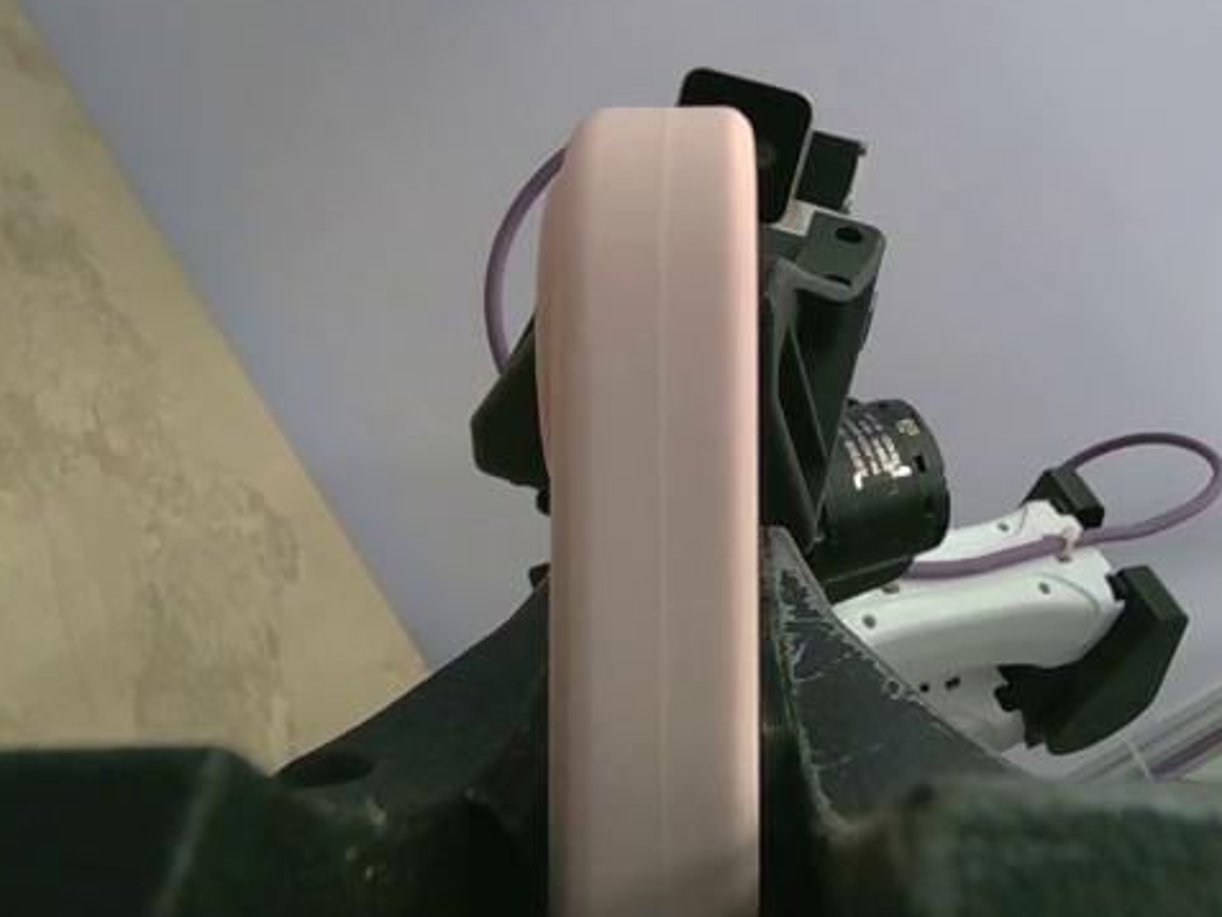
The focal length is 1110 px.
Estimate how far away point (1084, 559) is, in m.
0.50
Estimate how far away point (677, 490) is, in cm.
7.1
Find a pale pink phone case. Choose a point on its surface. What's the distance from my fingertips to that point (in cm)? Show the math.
Where the fingertips would meet: at (693, 551), depth: about 14.8 cm
Pale pink phone case: at (649, 239), depth: about 7.4 cm
Ahead = object depth - fingertip depth = 7.4 - 14.8 = -7.4 cm
Right of the fingertips: about 0.1 cm
Down from the fingertips: about -3.3 cm
Distance = sqrt(ahead^2 + right^2 + down^2) = sqrt((-7.4)^2 + 0.1^2 + (-3.3)^2) = 8.1 cm
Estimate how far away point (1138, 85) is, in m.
0.82
